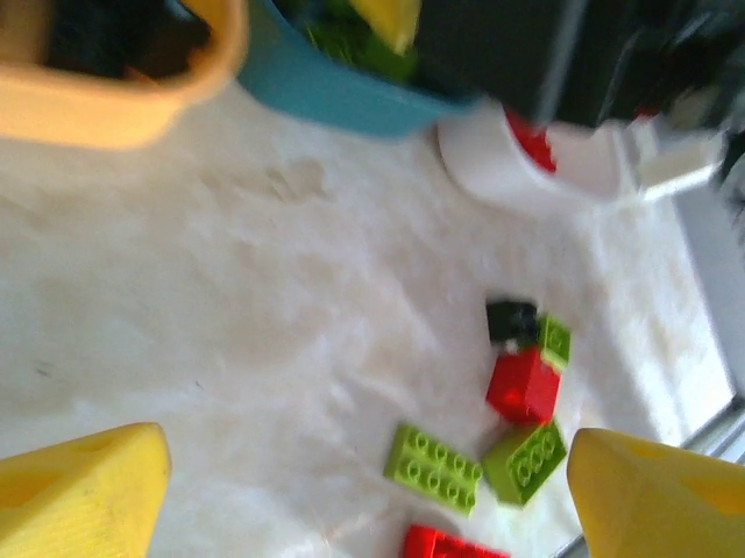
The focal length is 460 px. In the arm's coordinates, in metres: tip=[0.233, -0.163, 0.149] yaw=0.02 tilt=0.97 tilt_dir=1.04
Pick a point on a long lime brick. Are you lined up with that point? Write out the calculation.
Long lime brick: at (433, 467)
Where the gripper would land if lowered straight down: (175, 441)
Gap right in the image ≈ 0.142 m
Gap up in the image ≈ -0.014 m
Image right, in the arm's axes = (cos(yaw), sin(yaw)) = (cos(0.02), sin(0.02)) = (1.000, 0.020)
Image up, in the arm's axes = (-sin(yaw), cos(yaw)) = (-0.020, 1.000)
Move = gap right × image right + gap up × image up = 0.142 × (1.000, 0.020) + (-0.014) × (-0.020, 1.000) = (0.142, -0.011) m
Target = tip + move = (0.233, -0.163) + (0.142, -0.011) = (0.375, -0.174) m
Distance to move = √(0.142² + (-0.011)²) = 0.142 m
Lined up (within 0.02 m)? 0.142 ≥ 0.02, so no
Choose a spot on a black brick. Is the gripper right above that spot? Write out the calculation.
Black brick: at (510, 319)
Where the gripper would land if lowered straight down: (175, 441)
Gap right in the image ≈ 0.210 m
Gap up in the image ≈ 0.083 m
Image right, in the arm's axes = (cos(yaw), sin(yaw)) = (cos(0.02), sin(0.02)) = (1.000, 0.020)
Image up, in the arm's axes = (-sin(yaw), cos(yaw)) = (-0.020, 1.000)
Move = gap right × image right + gap up × image up = 0.210 × (1.000, 0.020) + 0.083 × (-0.020, 1.000) = (0.208, 0.087) m
Target = tip + move = (0.233, -0.163) + (0.208, 0.087) = (0.441, -0.076) m
Distance to move = √(0.208² + 0.087²) = 0.225 m
Lined up (within 0.02 m)? 0.225 ≥ 0.02, so no
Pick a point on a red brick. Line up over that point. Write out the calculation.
Red brick: at (522, 386)
Where the gripper would land if lowered straight down: (175, 441)
Gap right in the image ≈ 0.206 m
Gap up in the image ≈ 0.035 m
Image right, in the arm's axes = (cos(yaw), sin(yaw)) = (cos(0.02), sin(0.02)) = (1.000, 0.020)
Image up, in the arm's axes = (-sin(yaw), cos(yaw)) = (-0.020, 1.000)
Move = gap right × image right + gap up × image up = 0.206 × (1.000, 0.020) + 0.035 × (-0.020, 1.000) = (0.205, 0.039) m
Target = tip + move = (0.233, -0.163) + (0.205, 0.039) = (0.438, -0.124) m
Distance to move = √(0.205² + 0.039²) = 0.209 m
Lined up already (within 0.02 m)? 0.209 ≥ 0.02, so no
